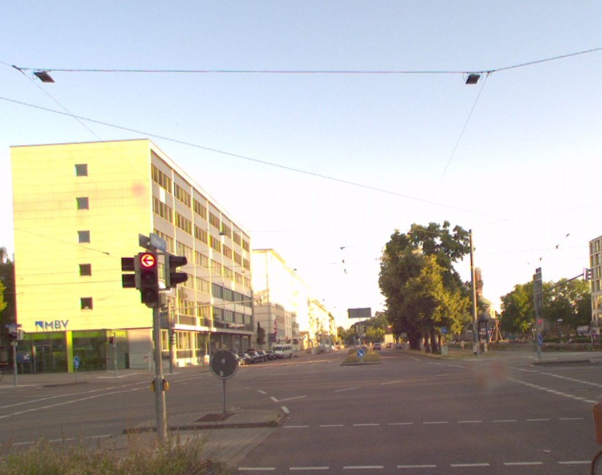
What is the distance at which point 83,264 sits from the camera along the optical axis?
5770cm

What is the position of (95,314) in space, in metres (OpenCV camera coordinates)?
(-20.09, 7.85, 56.50)

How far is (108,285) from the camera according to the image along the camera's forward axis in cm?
5694

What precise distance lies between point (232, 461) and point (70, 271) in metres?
55.0

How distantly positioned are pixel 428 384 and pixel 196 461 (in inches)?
548

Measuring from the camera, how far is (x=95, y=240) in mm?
57932

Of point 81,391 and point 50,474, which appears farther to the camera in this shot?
point 81,391

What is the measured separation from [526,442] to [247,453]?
427cm

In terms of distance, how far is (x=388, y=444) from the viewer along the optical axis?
26.6 ft

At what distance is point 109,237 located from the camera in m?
57.7

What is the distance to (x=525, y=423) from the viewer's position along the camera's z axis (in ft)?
32.2

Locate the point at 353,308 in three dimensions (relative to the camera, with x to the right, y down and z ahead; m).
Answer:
(4.65, 6.11, 46.97)

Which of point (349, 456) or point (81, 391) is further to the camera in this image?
point (81, 391)

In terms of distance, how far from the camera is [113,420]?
44.7ft

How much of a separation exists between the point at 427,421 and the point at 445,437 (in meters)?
2.02

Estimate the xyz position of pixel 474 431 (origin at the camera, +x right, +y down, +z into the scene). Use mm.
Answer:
(3059, 3336, 8968)

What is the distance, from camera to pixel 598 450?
4.19 meters

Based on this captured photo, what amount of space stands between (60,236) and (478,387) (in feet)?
167

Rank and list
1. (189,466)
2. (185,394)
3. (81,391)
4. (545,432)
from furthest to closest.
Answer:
1. (81,391)
2. (185,394)
3. (545,432)
4. (189,466)

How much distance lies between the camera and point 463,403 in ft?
43.7

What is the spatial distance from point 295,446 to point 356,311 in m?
39.1

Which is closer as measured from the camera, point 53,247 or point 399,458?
point 399,458

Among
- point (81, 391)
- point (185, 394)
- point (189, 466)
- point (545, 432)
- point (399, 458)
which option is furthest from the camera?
point (81, 391)
